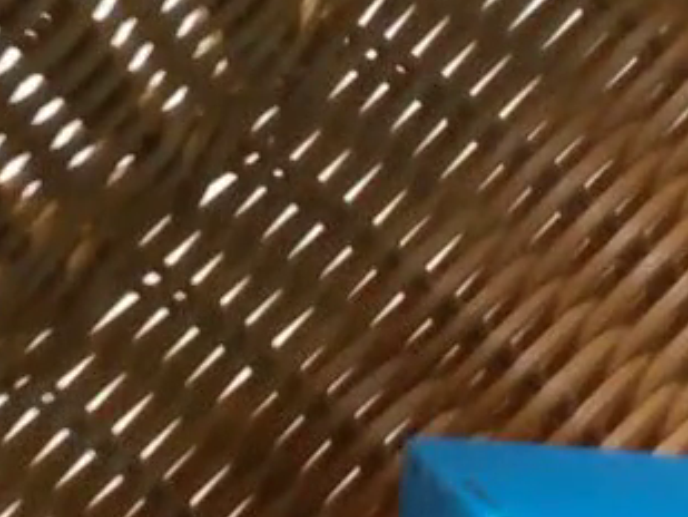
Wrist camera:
what is distance of the spot at pixel (486, 47) to the camera
(Unit: cm) Return JSON.
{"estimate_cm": 22.8}
what is distance of the spot at pixel (464, 368) to the camera
(Unit: cm) Return JSON.
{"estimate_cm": 20.7}
what is distance of the spot at pixel (649, 442) to the camera
(Unit: cm) Return JSON.
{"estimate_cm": 19.9}
what is distance of the spot at pixel (99, 81) to the camera
(Unit: cm) Return JSON.
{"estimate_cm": 19.8}
